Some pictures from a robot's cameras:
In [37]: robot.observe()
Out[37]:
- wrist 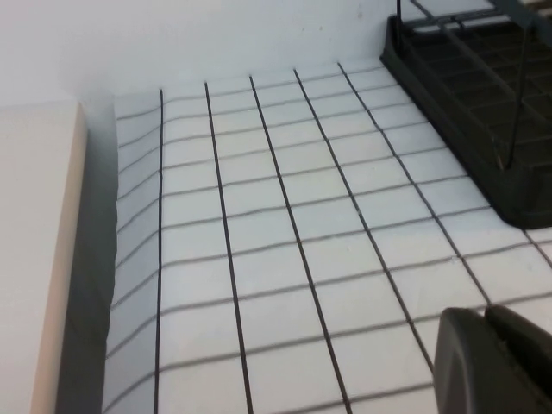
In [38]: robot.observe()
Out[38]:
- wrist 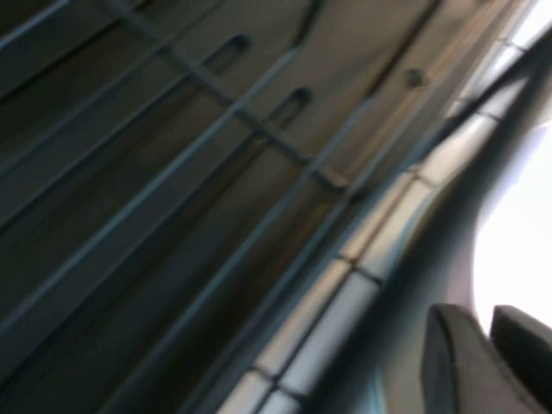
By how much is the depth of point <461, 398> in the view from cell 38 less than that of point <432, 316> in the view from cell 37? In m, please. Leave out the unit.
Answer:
0.225
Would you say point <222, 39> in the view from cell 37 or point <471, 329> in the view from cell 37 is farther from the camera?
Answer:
point <222, 39> in the view from cell 37
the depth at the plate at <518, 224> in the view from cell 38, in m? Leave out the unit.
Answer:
0.190
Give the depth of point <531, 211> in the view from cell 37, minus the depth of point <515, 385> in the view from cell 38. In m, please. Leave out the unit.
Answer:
0.260
